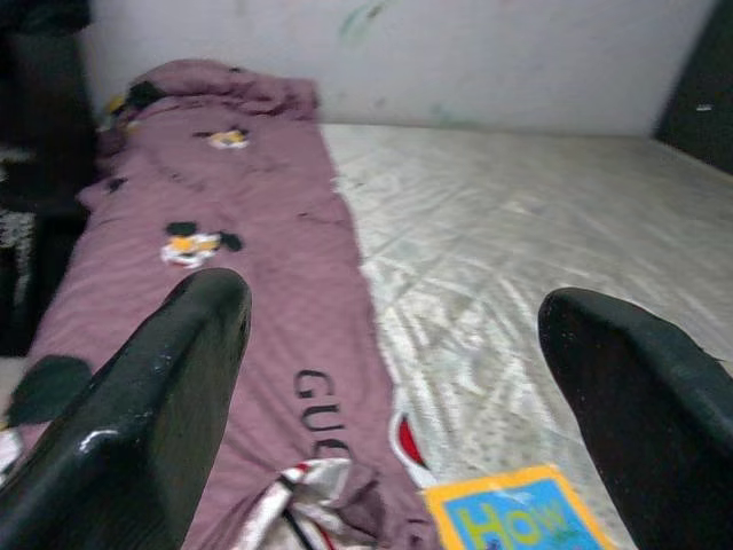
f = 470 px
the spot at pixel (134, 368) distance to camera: 6.3cm
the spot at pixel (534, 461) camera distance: 51.4cm
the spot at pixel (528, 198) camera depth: 112.4cm
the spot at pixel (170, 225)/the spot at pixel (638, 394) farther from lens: the spot at pixel (170, 225)
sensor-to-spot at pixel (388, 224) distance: 92.8cm
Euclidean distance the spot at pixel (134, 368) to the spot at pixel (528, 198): 115.8cm
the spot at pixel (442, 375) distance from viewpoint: 60.6cm
